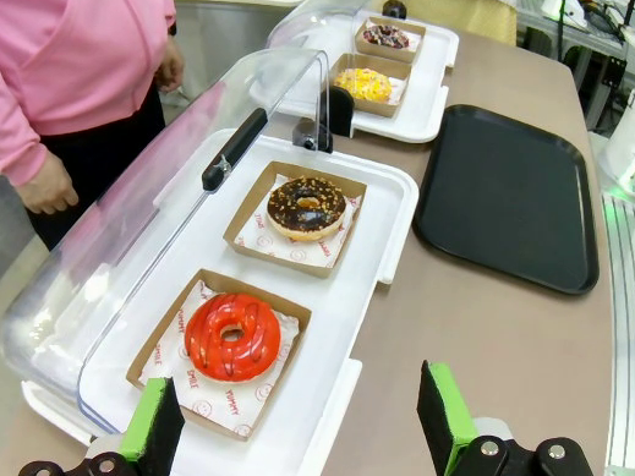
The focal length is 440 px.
**Determine whether the black tray or the white paper liner at pixel (233, 405) is closer to the camera.**
white paper liner

**Width of the donut at pixel (233, 333) greater than 5 in?**
no

